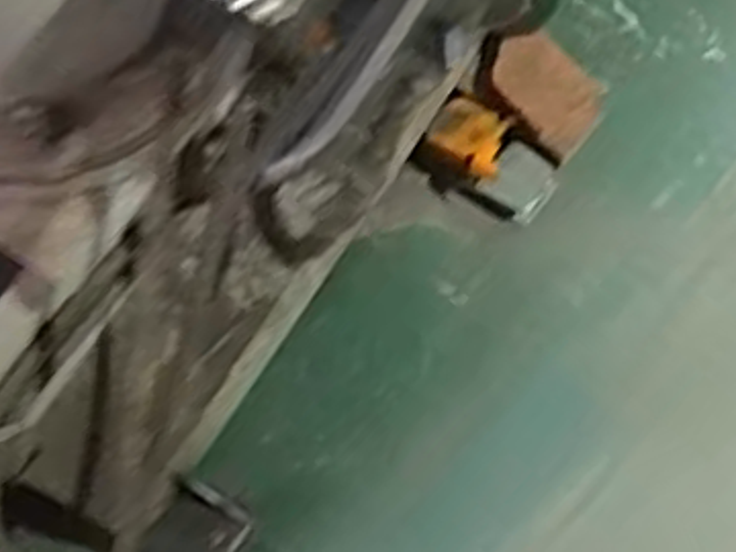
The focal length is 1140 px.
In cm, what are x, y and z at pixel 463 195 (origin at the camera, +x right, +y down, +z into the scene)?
(13.2, -11.2, 159.1)

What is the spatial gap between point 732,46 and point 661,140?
0.188m

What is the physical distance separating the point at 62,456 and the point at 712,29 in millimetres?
1094

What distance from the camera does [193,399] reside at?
1381mm

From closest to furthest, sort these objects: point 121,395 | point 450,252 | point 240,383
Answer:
1. point 121,395
2. point 240,383
3. point 450,252

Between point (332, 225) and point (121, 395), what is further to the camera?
point (121, 395)

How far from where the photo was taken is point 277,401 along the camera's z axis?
1.570 m

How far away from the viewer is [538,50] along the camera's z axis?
5.224 feet

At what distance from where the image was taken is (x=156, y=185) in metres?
1.025

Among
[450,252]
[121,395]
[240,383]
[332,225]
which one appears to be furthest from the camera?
[450,252]

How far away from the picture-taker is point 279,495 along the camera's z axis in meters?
1.532

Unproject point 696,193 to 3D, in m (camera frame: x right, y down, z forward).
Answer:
(0.462, -0.117, 1.608)

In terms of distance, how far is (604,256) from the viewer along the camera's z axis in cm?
157.7

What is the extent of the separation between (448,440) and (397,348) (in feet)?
0.489

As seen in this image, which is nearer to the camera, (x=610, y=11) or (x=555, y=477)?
(x=555, y=477)

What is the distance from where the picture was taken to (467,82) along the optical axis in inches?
63.84

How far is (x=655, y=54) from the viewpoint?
1.676m

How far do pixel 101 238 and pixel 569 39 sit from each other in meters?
0.910

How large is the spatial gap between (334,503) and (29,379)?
20.12 inches

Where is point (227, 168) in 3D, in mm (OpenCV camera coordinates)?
(-148, -114, 1215)

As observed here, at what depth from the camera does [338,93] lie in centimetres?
54.6

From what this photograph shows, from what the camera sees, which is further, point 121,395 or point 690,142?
point 690,142

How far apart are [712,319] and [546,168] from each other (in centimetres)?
30.6
